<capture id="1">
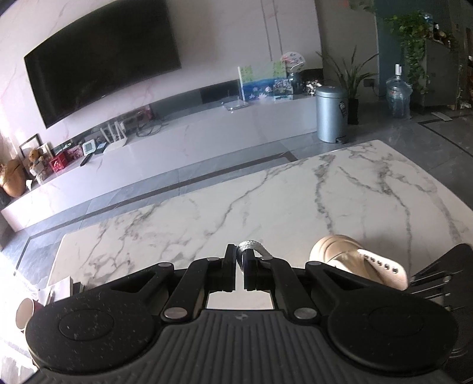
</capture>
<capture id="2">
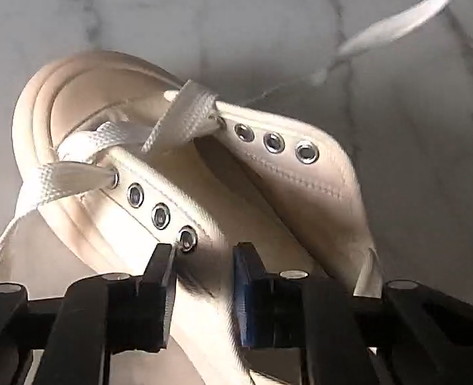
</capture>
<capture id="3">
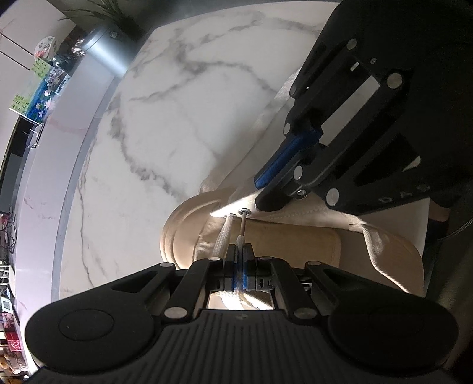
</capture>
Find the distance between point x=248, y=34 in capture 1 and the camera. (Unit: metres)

1.30 meters

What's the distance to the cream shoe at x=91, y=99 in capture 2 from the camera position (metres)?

0.22 meters

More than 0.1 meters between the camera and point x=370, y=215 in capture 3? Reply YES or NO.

YES

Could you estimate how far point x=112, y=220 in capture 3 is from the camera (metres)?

0.30 meters

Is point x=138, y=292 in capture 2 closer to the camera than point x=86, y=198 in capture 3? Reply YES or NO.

YES

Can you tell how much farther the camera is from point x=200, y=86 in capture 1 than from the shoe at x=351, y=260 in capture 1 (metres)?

1.17 meters

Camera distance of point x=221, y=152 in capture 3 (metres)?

0.26 meters

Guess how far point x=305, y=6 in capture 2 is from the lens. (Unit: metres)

0.38 meters

